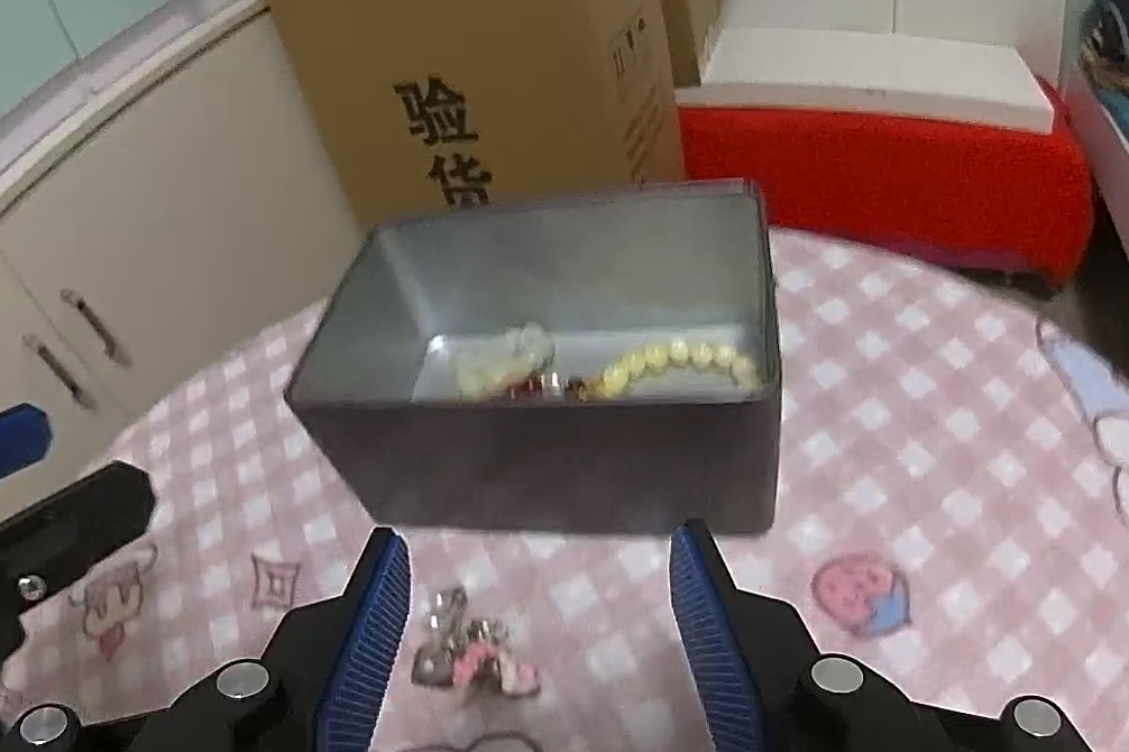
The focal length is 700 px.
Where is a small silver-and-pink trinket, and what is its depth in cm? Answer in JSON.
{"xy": [473, 651], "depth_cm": 20.3}
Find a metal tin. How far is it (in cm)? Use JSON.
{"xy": [545, 455], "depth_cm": 19.2}
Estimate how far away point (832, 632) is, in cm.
18.0
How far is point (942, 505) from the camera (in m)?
0.195
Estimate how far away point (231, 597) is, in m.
0.238
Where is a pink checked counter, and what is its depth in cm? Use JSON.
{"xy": [938, 443], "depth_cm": 21.0}
